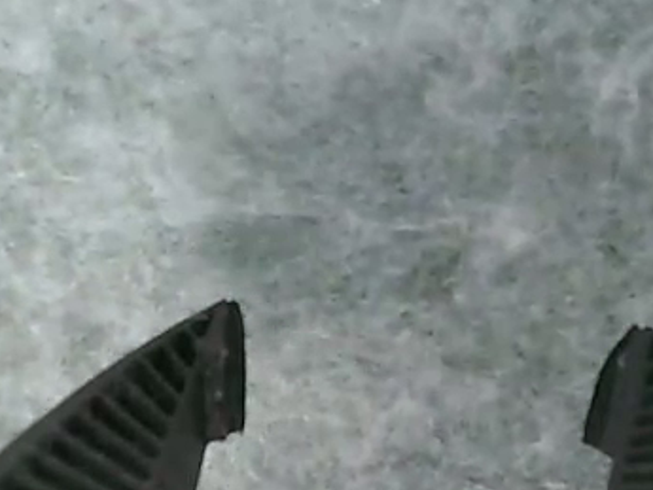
Operator: Less than 0.17 m between the lens and the point at (82, 38)?
A: No B: Yes
Robot: B: Yes
Operator: Say which is nearer to the lens: the point at (38, 167) or the point at (139, 400).
A: the point at (38, 167) B: the point at (139, 400)
Robot: B: the point at (139, 400)
Operator: Depth estimate for the point at (152, 63), please.
A: 0.086 m B: 0.130 m C: 0.056 m D: 0.197 m
Robot: B: 0.130 m
Operator: Give an estimate of the distance between the point at (209, 142) and the point at (152, 63).
Robot: 0.015 m.
